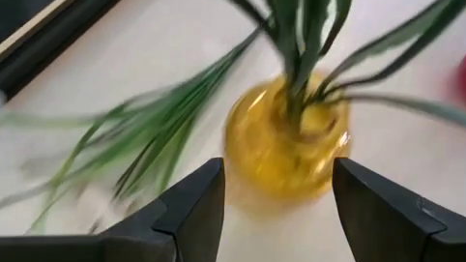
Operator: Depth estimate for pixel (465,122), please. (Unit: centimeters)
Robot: Depth: 25.8 centimeters.
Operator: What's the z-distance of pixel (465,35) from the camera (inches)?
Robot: I'd estimate 11.4 inches.
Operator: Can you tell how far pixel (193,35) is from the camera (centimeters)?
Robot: Around 28.0 centimeters.
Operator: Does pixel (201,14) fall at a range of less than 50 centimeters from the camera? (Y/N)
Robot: Y
